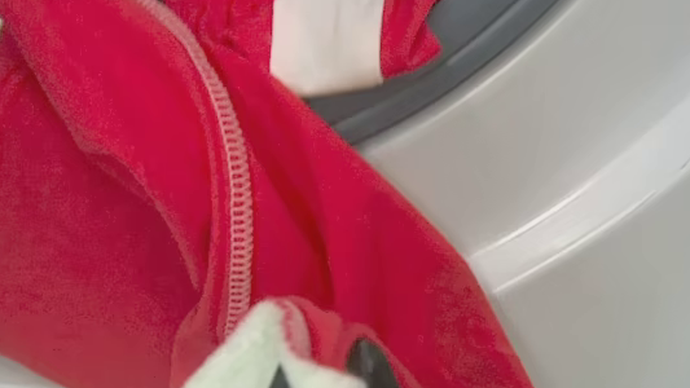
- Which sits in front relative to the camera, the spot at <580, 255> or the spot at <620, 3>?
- The spot at <620, 3>
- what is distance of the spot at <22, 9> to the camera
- 0.168 metres
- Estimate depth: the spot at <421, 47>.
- 0.181 metres
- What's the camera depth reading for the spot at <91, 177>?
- 0.186 metres
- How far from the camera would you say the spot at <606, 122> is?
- 0.215 metres
